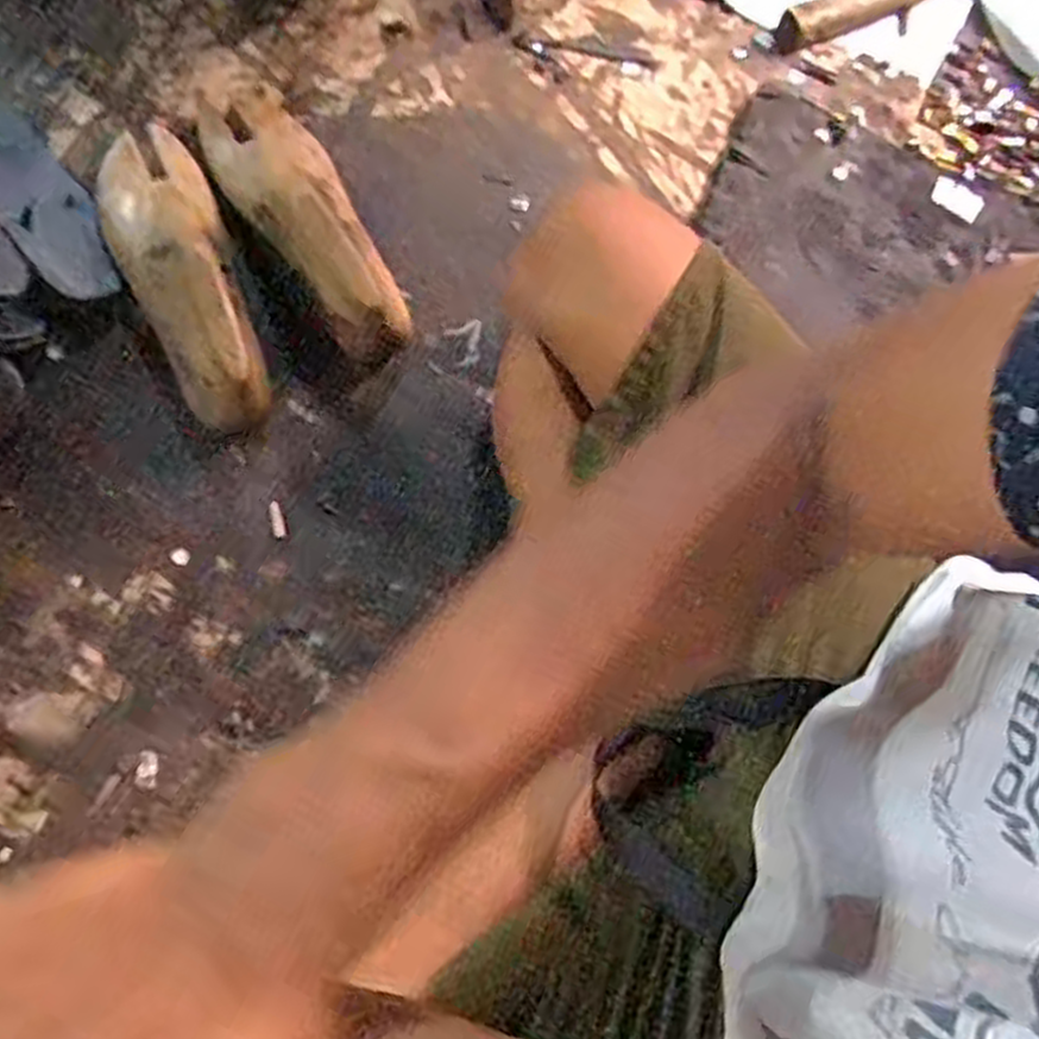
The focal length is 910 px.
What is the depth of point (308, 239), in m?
0.648
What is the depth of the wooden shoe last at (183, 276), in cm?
65.2
